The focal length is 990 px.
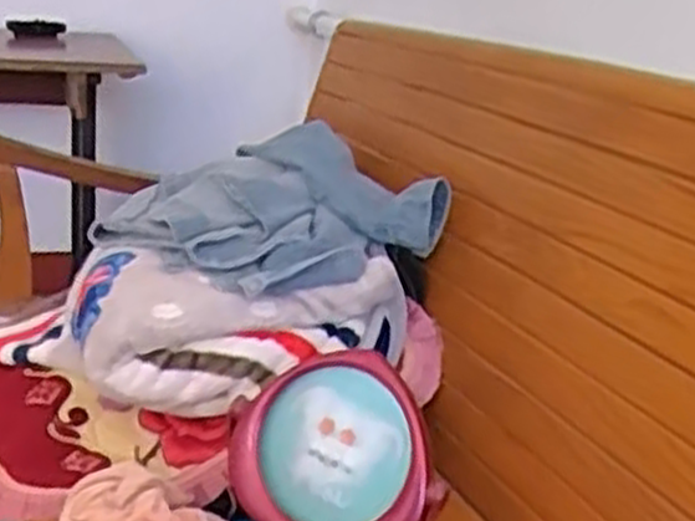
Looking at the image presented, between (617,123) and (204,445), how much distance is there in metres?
0.56

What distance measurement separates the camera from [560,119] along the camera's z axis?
107.9 cm

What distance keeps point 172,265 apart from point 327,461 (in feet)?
1.16

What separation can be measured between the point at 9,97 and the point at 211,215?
1.26 meters

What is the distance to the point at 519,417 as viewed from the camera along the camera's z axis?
41.35 inches

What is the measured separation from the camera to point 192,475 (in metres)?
1.07

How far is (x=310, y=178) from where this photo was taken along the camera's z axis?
1.24 metres

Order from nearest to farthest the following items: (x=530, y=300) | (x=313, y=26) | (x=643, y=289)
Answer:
(x=643, y=289)
(x=530, y=300)
(x=313, y=26)

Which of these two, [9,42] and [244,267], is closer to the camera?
[244,267]

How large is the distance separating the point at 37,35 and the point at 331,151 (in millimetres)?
1174

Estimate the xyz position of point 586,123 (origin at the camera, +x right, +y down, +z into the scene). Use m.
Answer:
(0.248, -0.142, 1.031)

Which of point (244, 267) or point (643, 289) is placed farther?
point (244, 267)

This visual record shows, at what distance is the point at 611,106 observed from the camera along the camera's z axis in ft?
3.29

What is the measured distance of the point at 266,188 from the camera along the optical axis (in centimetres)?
124.2

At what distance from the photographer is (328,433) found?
3.058 feet

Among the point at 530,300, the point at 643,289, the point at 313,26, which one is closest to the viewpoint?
the point at 643,289

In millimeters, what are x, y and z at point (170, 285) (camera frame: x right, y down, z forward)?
(-201, 28, 1136)

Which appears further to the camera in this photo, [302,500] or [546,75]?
[546,75]

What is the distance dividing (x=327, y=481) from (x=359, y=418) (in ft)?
0.23

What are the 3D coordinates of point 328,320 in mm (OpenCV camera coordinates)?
(-21, 67, 1112)

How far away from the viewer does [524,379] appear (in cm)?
106.0

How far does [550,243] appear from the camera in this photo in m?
1.04

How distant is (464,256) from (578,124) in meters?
0.22
